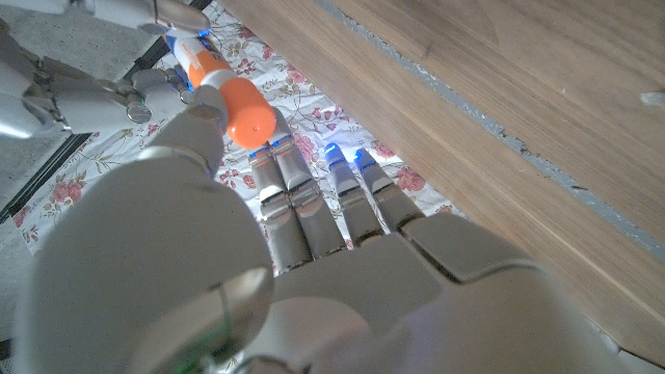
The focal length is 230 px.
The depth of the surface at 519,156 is 252 millimeters.
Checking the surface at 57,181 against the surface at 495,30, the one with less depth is the surface at 495,30.
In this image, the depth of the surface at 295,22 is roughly 397 millimeters.
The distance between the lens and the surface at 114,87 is 156 millimeters.
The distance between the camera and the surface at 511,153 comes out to 256 millimeters.
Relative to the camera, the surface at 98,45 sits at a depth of 633 millimeters.
